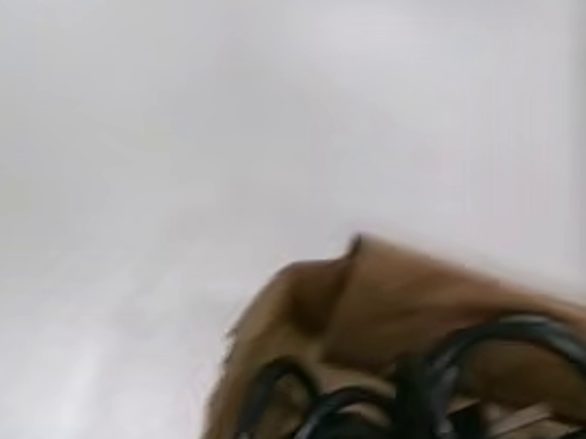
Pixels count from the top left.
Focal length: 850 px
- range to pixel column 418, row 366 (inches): 10.8
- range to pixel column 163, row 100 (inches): 14.5
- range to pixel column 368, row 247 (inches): 10.8
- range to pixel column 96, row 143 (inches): 13.9
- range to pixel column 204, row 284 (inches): 13.0
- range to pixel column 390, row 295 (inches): 11.2
